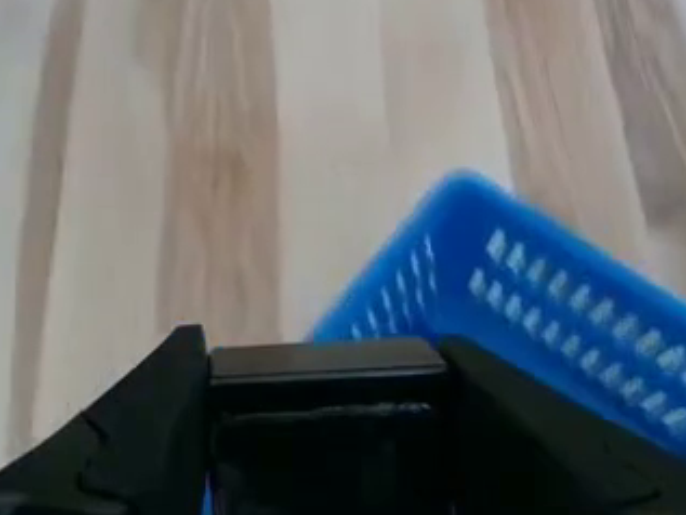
The point at [254, 249] has a depth from the camera of 10.4 in.
In camera coordinates, the point at [375, 284] has a depth of 7.9 in.
From the lens, the point at [407, 174] is about 10.8 in away.
The camera is separated from the point at [552, 104] by 11.1 in.
From the camera's viewpoint, the farther of the point at [278, 373] and the point at [165, 451] is the point at [278, 373].
From where the picture was taken, the point at [169, 254] is about 10.4 in away.
